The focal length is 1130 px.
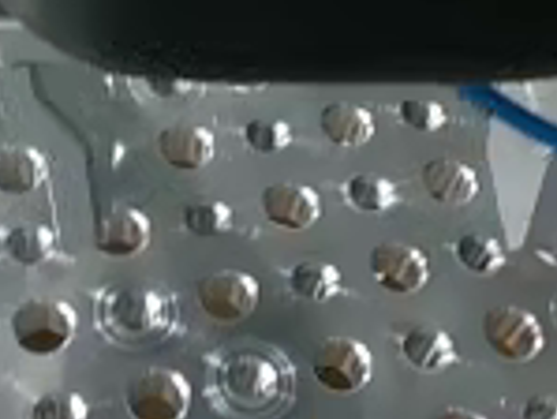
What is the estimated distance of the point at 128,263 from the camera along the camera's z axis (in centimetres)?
17.5

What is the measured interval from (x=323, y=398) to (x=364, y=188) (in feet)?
0.13

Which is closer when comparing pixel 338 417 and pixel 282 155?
pixel 338 417

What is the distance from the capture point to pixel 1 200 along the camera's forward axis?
0.18 metres

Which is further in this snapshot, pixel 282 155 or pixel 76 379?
pixel 282 155

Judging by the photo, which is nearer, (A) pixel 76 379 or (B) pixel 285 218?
(A) pixel 76 379

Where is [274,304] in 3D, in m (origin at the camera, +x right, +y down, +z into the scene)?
(-0.001, 0.015, 0.176)

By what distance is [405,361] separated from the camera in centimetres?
17.5

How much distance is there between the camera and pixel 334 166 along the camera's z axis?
19.1 centimetres

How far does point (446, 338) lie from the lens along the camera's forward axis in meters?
0.18

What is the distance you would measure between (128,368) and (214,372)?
0.01 m

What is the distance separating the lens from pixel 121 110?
0.19m

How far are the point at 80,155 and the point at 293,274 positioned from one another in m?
0.04

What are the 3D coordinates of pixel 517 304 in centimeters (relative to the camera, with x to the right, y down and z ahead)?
(3.8, 1.5, 18.3)

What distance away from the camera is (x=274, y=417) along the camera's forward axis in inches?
6.56

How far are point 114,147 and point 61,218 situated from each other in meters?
0.02

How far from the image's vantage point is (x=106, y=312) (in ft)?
0.56

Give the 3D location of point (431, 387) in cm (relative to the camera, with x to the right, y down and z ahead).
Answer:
(2.3, 2.7, 17.3)

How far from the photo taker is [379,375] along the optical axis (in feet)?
0.57

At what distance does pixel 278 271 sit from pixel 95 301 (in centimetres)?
2.9

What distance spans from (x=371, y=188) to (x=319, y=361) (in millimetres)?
33
